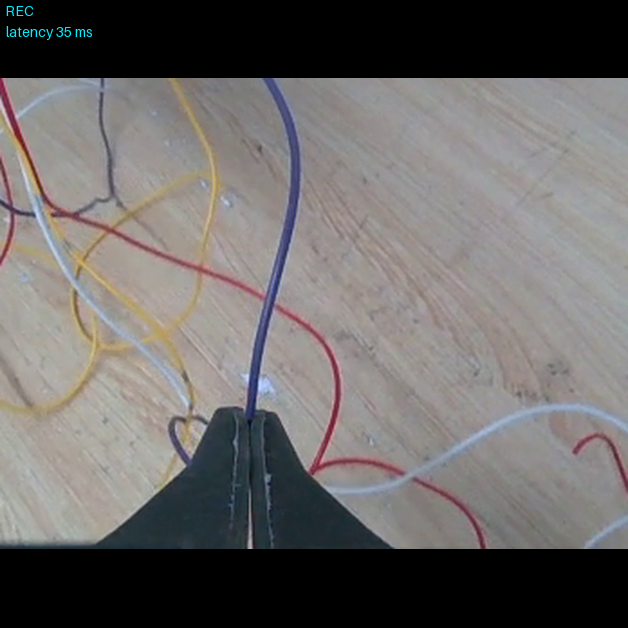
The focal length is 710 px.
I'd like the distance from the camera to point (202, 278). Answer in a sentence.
The picture puts point (202, 278) at a depth of 33.8 cm.
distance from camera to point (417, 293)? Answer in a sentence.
The depth at point (417, 293) is 33.6 cm.
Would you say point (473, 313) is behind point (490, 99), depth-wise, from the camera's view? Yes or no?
no
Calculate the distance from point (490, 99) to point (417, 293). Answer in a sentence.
The Euclidean distance from point (490, 99) to point (417, 293) measures 14.4 cm.
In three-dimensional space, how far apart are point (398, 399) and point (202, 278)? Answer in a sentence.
The straight-line distance between point (398, 399) and point (202, 278) is 10.9 cm.
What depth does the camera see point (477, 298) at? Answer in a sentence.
The depth of point (477, 298) is 33.5 cm.
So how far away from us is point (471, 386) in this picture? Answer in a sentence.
Seen from the camera, point (471, 386) lies at a depth of 31.0 cm.
